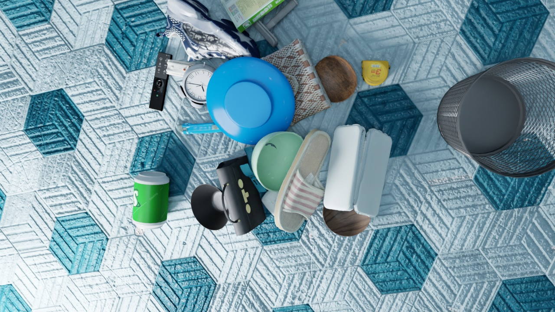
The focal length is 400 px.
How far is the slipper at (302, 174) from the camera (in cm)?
96.4
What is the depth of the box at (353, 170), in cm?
96.3
